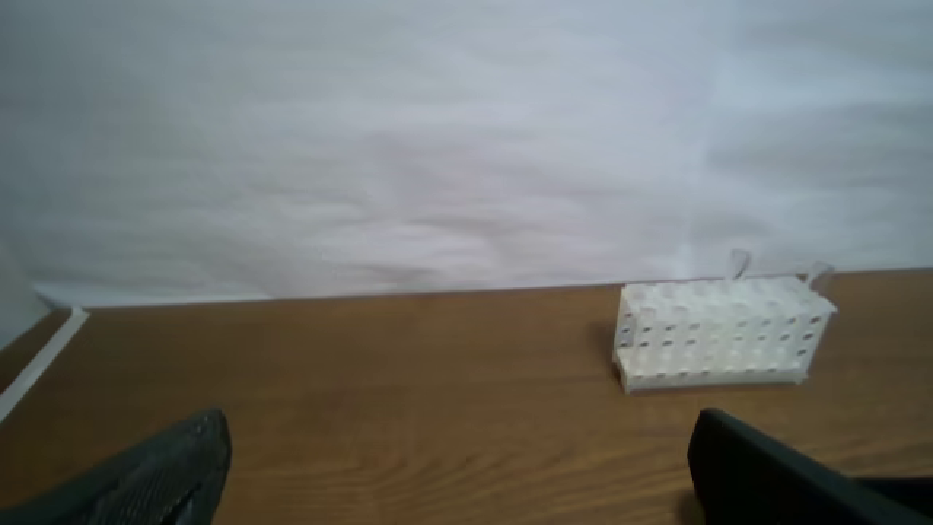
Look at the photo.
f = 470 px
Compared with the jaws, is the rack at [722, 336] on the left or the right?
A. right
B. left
A
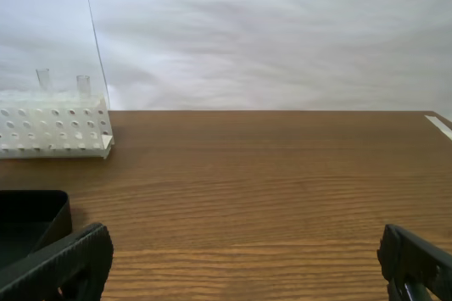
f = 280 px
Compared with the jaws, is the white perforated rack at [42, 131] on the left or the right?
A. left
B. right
A
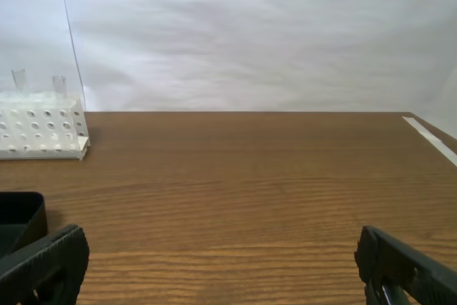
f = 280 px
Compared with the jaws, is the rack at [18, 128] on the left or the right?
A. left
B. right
A
